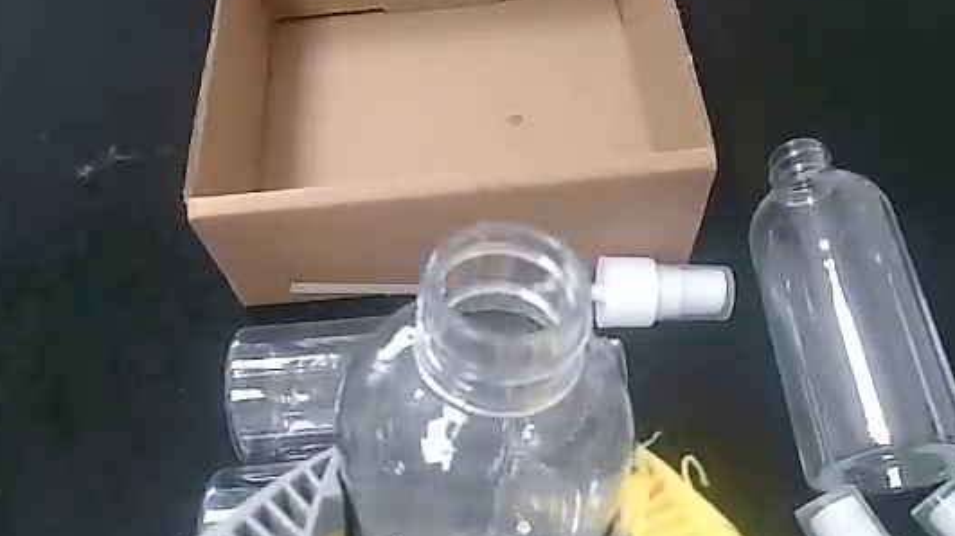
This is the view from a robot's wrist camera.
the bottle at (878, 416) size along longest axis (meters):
0.104
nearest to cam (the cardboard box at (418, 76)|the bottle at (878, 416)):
bottle
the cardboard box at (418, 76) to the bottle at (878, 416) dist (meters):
0.209
